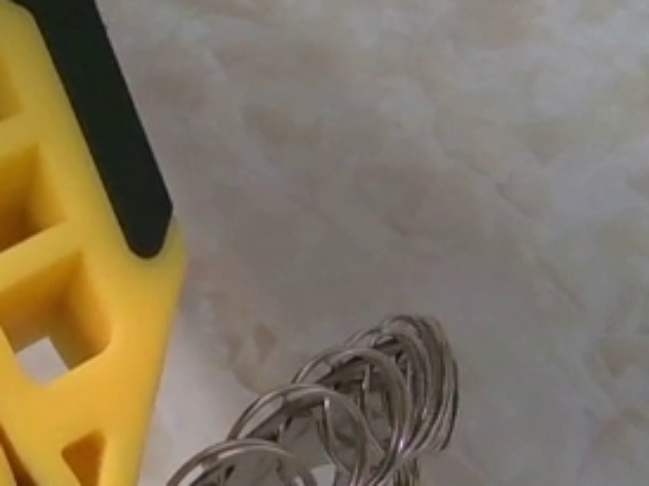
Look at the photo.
**Question:** Is the spot at [207, 171] farther from the camera than the spot at [193, 394], or is it the other way around? Reply in plain English.
**Answer:** The farther one is the spot at [207, 171].

**Question:** Which has more distance from the camera: the spot at [564, 333] or the spot at [600, 10]? Reply in plain English.
**Answer:** It would be the spot at [600, 10].

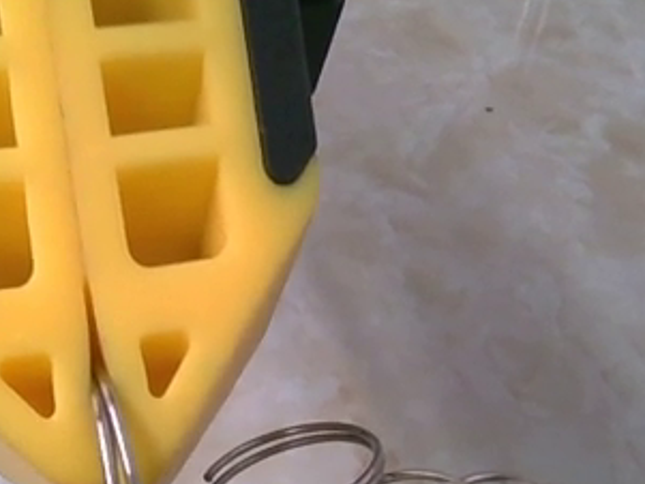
**Question:** Is the spot at [558, 258] farther from the camera than the spot at [412, 110], or is it the other way around? Reply in plain English.
**Answer:** The farther one is the spot at [412, 110].

**Question:** Which has more distance from the camera: the table located at [577, 135] or the spot at [63, 80]? Reply in plain English.
**Answer:** It would be the table located at [577, 135].

